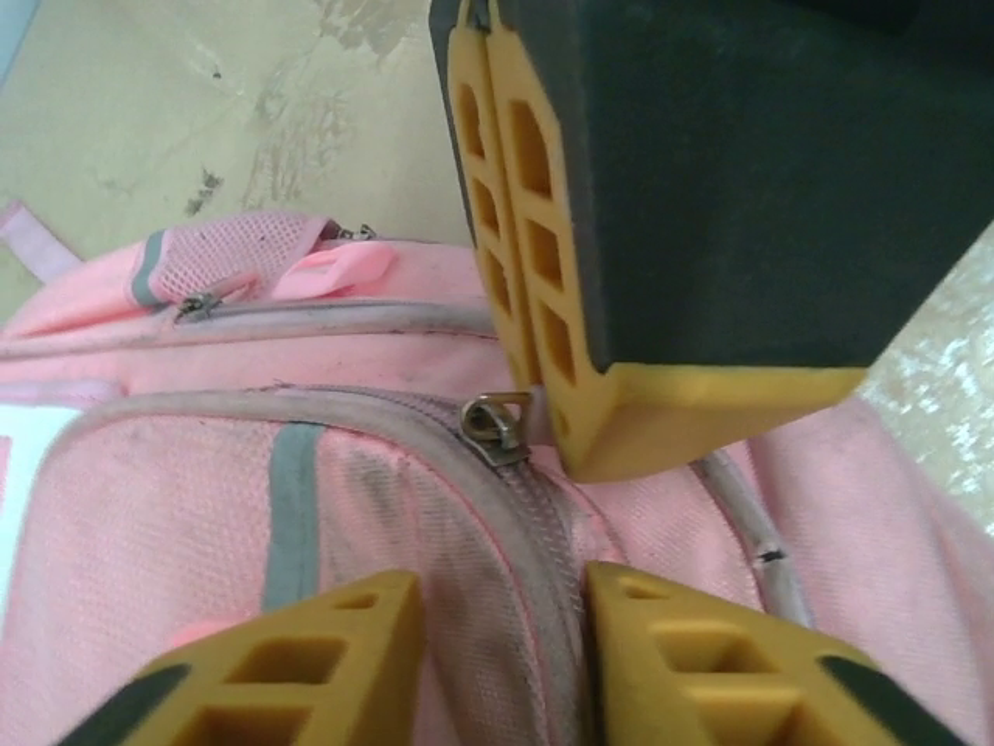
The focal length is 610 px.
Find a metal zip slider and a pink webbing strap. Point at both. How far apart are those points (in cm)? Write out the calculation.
Metal zip slider: pixel (491, 426), depth ~ 9.2 cm
Pink webbing strap: pixel (47, 257), depth ~ 39.6 cm
Difference in the image plane ~ 30.5 cm
Depth difference = 39.6 - 9.2 = 30.4 cm
Straight-line distance = sqrt(difference in the image plane**2 + depth difference**2) = sqrt(30.5**2 + 30.4**2) = 43.1 cm
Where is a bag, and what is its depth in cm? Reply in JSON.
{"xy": [246, 420], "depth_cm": 10.8}
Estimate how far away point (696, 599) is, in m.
0.077
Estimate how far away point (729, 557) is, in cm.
10.0
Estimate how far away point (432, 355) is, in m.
0.136
